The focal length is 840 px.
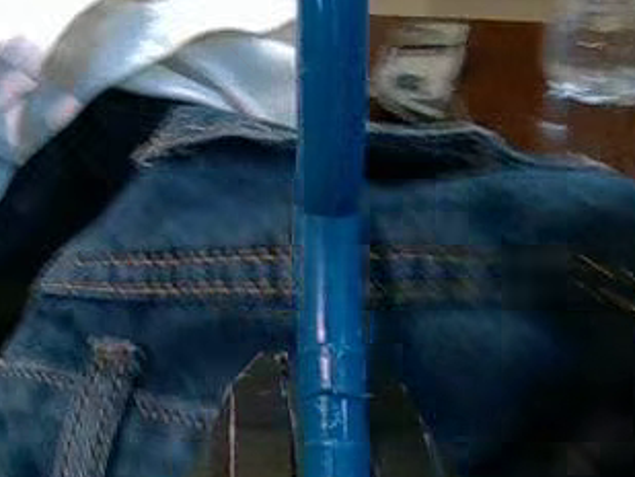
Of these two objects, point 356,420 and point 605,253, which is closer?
point 356,420

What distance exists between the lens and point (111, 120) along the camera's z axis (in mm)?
289

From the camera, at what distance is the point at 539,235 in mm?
140

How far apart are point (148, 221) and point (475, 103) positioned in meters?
0.35

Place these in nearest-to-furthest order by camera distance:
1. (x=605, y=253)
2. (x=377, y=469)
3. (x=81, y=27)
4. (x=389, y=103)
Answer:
(x=377, y=469) → (x=605, y=253) → (x=81, y=27) → (x=389, y=103)

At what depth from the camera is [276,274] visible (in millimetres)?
165

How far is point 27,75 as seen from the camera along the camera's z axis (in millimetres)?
263

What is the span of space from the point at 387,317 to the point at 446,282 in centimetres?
1.2

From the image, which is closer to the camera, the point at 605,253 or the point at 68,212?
the point at 605,253

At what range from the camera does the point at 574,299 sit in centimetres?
13.9

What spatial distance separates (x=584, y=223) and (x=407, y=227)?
2.9 centimetres

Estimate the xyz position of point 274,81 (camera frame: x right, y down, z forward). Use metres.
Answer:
(-0.017, -0.061, 0.321)

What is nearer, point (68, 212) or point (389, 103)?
point (68, 212)

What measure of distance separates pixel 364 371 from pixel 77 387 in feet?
0.38

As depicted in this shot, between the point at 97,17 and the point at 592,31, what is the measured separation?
0.979 feet

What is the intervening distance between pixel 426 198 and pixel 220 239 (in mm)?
48

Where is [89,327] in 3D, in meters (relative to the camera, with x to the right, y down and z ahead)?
(-0.053, 0.021, 0.186)

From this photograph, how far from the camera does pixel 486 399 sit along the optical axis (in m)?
0.15

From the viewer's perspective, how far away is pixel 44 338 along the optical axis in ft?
0.63

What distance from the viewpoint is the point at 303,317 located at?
8.6 centimetres

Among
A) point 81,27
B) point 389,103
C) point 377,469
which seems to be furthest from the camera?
point 389,103

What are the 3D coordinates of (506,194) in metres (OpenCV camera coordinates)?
(0.031, -0.007, 0.143)

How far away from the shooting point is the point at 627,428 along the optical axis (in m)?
0.14
